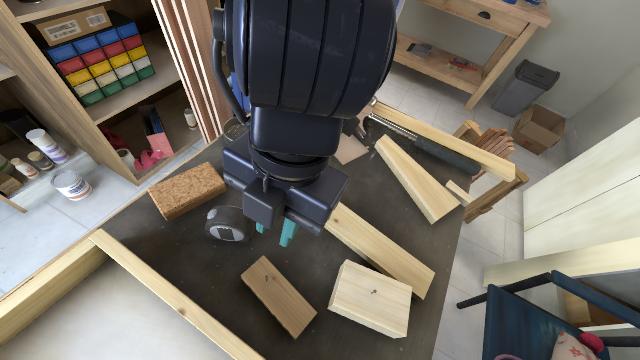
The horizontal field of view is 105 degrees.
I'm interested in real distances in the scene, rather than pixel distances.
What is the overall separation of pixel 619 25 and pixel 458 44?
3.907 ft

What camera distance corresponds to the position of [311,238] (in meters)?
0.444

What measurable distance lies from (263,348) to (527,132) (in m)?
2.794

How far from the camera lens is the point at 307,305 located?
0.363m

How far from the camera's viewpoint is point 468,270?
150.0cm

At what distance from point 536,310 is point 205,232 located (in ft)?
4.069

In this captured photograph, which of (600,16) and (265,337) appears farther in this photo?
(600,16)

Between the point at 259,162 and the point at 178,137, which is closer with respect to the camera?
the point at 259,162

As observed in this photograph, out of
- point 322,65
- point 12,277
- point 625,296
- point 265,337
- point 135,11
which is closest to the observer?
point 322,65

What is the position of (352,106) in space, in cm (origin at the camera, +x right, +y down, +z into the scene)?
(1.8, -4.2, 13.9)

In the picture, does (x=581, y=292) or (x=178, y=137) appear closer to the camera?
(x=581, y=292)

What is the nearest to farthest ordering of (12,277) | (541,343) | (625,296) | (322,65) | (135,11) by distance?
(322,65) < (541,343) < (12,277) < (625,296) < (135,11)

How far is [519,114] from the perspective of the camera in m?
2.671

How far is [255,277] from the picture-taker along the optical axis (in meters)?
0.373

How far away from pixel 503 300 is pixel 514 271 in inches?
20.38

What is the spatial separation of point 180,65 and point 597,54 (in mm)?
3412

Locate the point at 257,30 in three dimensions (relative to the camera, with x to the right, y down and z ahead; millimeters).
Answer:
(-27, -64, 105)

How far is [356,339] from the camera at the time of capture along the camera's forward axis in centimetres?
36.4

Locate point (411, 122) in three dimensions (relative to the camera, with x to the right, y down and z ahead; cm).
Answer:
(24.7, -15.5, 66.3)

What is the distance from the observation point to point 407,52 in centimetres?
253.5

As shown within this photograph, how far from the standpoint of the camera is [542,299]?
4.453 feet

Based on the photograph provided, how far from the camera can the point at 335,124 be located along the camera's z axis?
17.2cm

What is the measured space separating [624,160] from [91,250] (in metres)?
2.160
